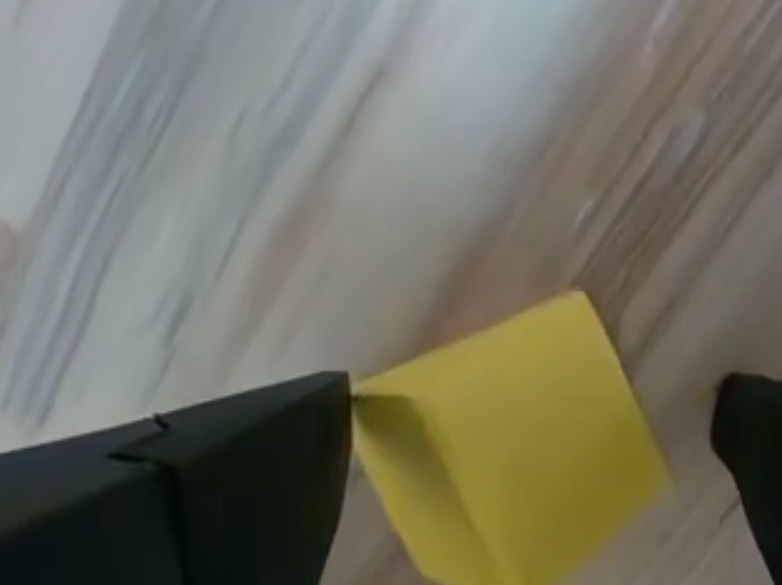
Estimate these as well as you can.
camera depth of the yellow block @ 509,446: 10.8 centimeters
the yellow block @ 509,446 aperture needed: 4.0 centimeters
